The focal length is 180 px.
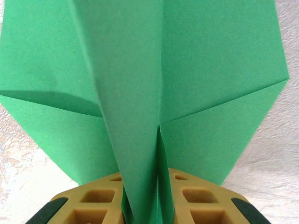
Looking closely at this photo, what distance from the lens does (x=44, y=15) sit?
0.080m

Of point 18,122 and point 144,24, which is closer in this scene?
point 144,24

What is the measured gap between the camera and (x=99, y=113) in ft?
0.289

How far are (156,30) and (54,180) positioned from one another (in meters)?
0.093

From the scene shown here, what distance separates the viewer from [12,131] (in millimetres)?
95

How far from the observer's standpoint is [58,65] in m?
0.085

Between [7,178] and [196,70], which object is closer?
[196,70]

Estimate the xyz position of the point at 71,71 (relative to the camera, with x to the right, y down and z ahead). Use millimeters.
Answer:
(-36, -18, 85)

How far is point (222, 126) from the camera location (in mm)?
84

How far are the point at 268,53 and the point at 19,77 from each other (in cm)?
11.2

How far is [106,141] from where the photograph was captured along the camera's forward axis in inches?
3.58

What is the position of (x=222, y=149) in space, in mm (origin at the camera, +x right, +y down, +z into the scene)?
(35, 18, 87)

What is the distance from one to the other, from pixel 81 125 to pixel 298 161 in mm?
104

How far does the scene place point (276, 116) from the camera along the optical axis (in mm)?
81

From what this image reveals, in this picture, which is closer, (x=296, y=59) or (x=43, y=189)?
(x=296, y=59)

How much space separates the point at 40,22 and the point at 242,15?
0.280 ft

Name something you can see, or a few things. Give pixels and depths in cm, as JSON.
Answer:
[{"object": "paper plane", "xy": [196, 69], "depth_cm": 7.9}]

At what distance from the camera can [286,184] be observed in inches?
3.47
